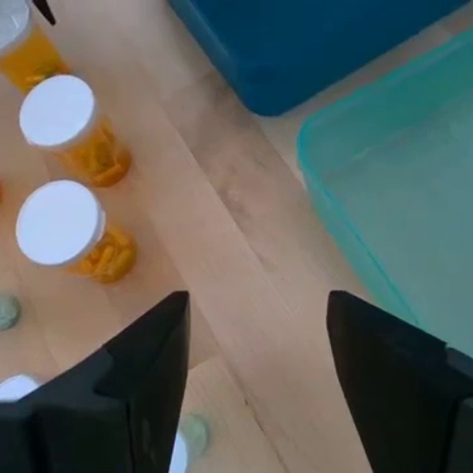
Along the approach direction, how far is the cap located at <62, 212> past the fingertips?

4.0 in.

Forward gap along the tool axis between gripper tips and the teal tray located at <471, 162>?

5.9 in.

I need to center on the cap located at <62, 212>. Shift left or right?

Left.

